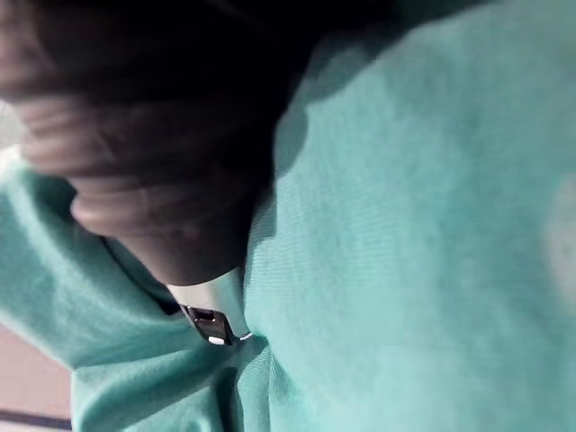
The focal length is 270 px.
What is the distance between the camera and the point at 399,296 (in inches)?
2.00

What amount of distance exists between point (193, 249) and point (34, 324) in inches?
2.61

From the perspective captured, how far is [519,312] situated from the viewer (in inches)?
1.53

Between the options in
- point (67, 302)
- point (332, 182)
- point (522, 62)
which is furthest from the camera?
point (67, 302)

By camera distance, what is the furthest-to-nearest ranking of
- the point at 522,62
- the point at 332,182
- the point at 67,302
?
the point at 67,302 → the point at 332,182 → the point at 522,62

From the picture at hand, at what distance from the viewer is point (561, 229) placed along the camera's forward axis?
0.04 metres

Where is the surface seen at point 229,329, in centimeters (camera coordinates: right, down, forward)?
(-1.6, 3.1, 8.3)

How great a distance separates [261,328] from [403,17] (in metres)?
0.08

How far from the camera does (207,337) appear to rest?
0.09 meters

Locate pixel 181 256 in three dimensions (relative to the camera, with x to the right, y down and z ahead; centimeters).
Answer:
(-2.6, 0.7, 7.0)

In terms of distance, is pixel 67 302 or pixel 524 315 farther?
pixel 67 302

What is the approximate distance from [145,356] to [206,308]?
44mm

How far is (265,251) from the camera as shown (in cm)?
6.9

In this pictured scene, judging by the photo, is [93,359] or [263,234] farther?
[93,359]

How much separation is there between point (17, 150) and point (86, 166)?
0.03m

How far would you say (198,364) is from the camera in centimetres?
9.9

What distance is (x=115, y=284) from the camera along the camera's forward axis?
80 millimetres

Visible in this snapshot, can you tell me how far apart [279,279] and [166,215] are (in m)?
0.03

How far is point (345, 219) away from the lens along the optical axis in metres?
0.06

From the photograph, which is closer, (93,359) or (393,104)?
(393,104)

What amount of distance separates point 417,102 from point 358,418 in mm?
67

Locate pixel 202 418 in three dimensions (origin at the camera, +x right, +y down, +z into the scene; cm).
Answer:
(-2.5, 6.2, 8.8)

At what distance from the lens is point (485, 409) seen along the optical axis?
1.66 inches
